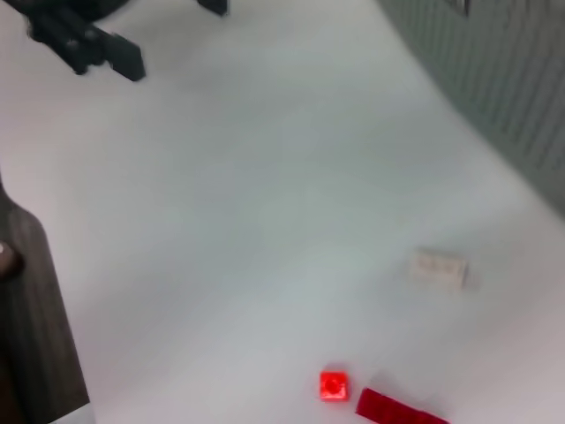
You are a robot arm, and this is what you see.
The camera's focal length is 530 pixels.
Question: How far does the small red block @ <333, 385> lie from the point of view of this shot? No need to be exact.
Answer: 33 centimetres

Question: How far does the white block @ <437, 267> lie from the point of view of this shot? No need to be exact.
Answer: 35 centimetres

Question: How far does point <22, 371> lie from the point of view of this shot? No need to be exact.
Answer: 100 centimetres

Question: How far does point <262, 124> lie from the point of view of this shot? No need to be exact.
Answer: 43 centimetres

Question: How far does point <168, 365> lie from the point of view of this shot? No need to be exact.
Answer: 36 centimetres

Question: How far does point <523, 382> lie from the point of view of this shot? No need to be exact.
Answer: 32 centimetres

